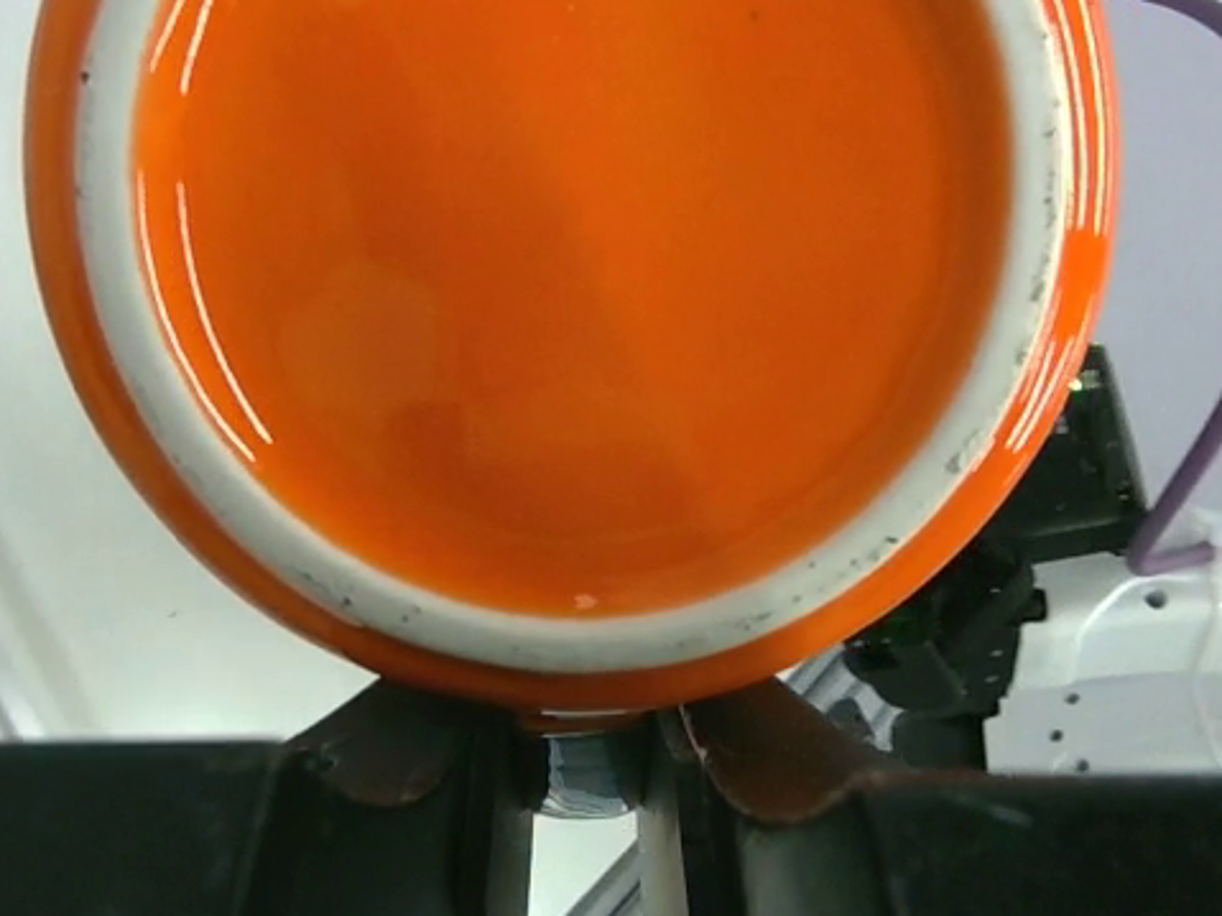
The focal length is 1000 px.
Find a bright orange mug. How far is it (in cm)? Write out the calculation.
Position in the image: (572, 238)
Edge pixels: (39, 271), (1105, 271)
Size in the image = 1105 - 39 = 1066 px
Physical size ≈ 8.3 cm
Distance from the camera = focal length × physical size / size in the image = 1000 × 8.3 / 1066 = 7.8 cm
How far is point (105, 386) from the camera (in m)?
0.08
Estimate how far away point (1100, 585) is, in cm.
35.2
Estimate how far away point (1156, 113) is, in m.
0.67
